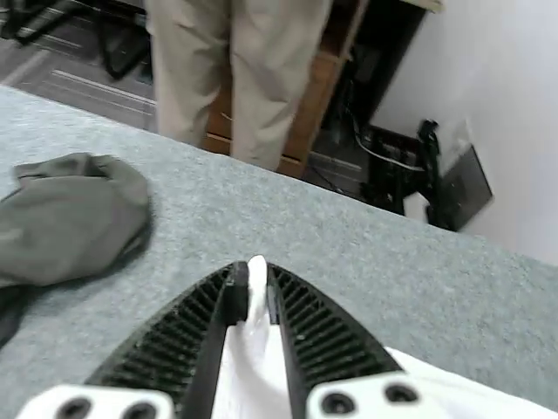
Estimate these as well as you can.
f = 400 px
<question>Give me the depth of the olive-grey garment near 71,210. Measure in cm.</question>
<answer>43.7 centimetres</answer>
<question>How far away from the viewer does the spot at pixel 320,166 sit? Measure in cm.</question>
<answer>148.3 centimetres</answer>
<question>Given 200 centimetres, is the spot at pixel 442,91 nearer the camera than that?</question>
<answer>yep</answer>
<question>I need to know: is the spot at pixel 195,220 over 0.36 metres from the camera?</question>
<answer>yep</answer>
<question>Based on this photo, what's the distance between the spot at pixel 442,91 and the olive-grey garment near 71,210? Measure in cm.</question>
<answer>118.5 centimetres</answer>
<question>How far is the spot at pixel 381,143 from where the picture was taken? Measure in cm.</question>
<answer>145.7 centimetres</answer>
